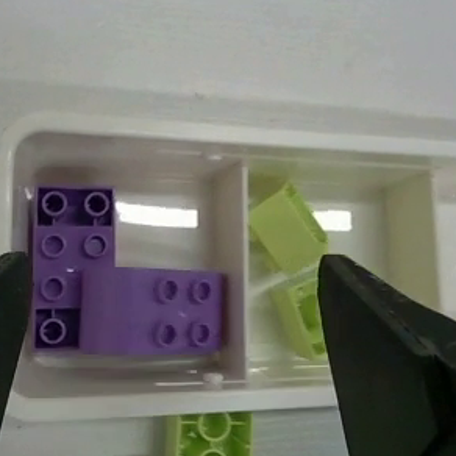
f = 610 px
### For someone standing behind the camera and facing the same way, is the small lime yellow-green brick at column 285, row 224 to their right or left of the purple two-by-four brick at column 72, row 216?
Right

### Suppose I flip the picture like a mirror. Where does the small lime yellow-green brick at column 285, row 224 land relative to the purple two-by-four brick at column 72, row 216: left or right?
Left

